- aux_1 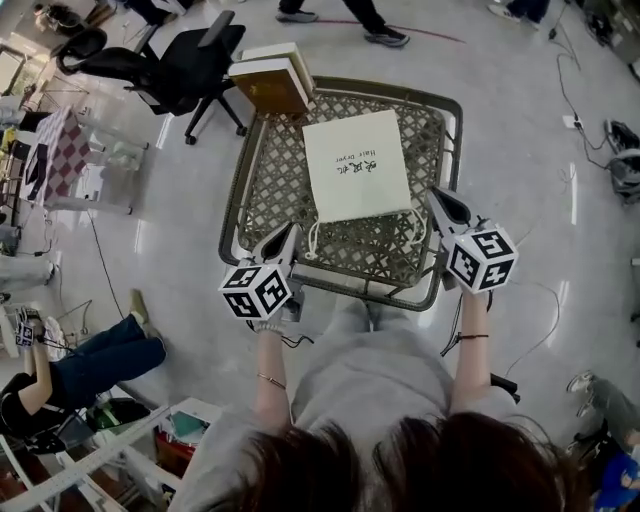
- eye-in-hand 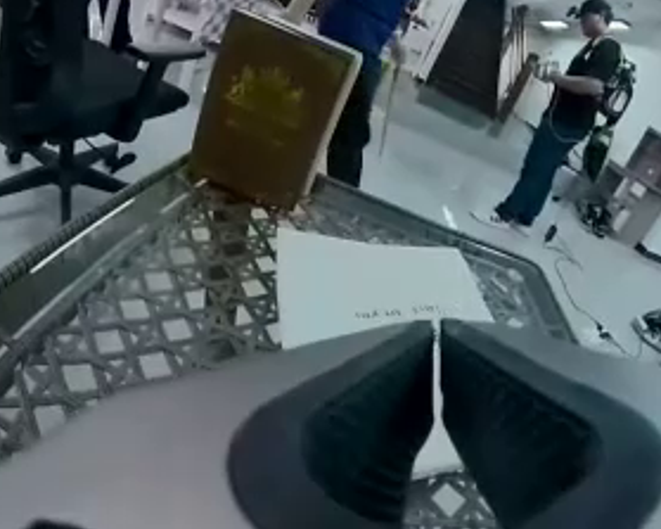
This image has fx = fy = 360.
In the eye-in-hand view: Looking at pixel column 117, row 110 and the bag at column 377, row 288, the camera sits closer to the bag at column 377, row 288.
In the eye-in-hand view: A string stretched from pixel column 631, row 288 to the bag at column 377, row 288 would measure 2994 millimeters.
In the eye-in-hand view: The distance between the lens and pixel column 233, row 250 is 419 millimeters.
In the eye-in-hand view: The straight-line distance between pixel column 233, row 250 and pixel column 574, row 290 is 2327 millimeters.
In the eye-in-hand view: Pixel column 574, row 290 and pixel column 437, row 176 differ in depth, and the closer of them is pixel column 574, row 290.
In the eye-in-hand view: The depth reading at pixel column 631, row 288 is 2314 millimeters.
